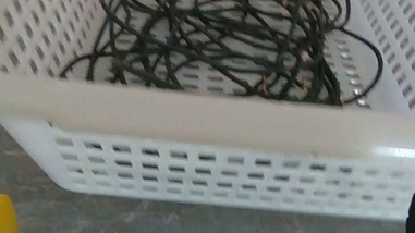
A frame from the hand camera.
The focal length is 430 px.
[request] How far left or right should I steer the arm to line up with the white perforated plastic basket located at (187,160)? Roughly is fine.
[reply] left 7 mm
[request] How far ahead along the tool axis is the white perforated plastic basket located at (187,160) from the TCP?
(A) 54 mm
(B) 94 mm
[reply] (A) 54 mm
